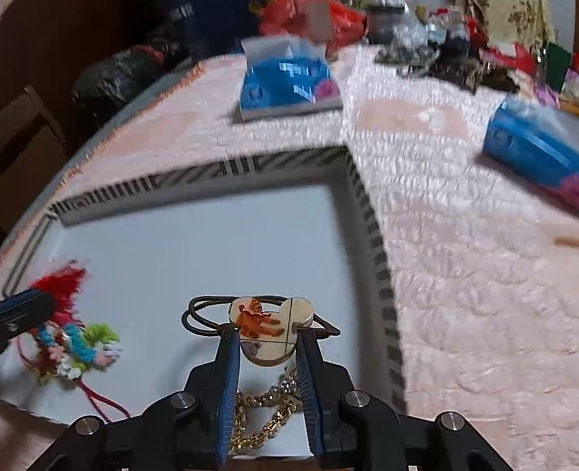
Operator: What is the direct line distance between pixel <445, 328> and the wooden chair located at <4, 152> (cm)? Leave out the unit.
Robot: 97.1
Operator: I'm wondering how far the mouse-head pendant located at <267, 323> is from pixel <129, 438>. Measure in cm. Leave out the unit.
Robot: 7.6
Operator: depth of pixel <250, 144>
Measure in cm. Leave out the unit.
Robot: 35.4
